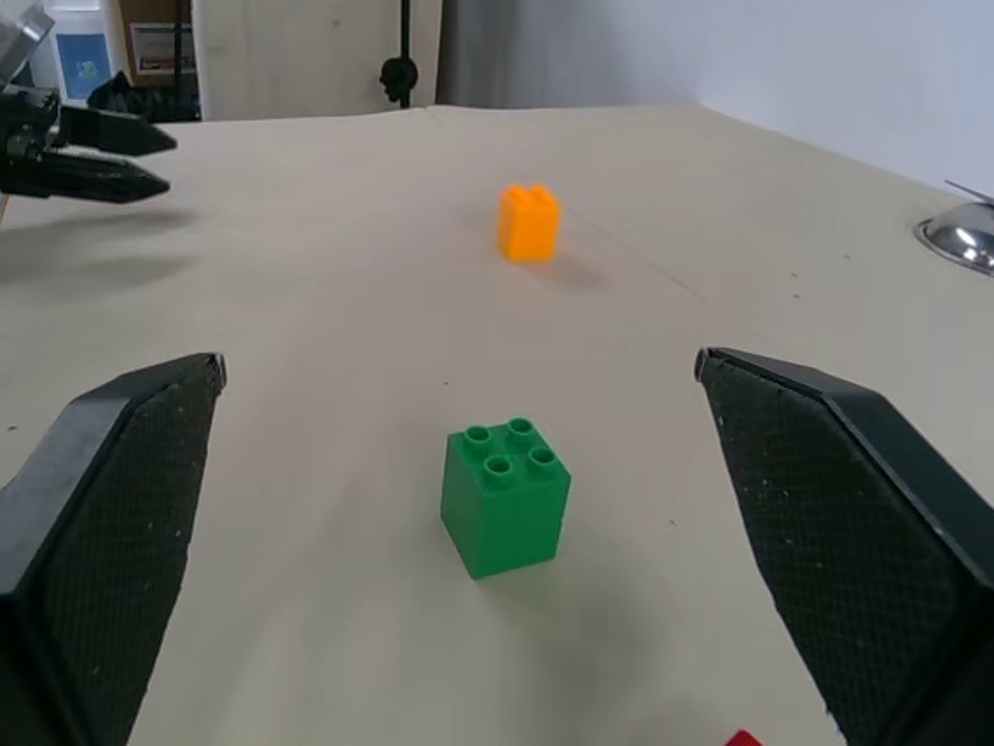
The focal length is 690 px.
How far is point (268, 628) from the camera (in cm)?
20.5
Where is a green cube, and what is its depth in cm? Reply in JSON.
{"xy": [505, 493], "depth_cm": 21.1}
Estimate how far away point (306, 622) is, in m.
0.21
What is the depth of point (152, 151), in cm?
47.4
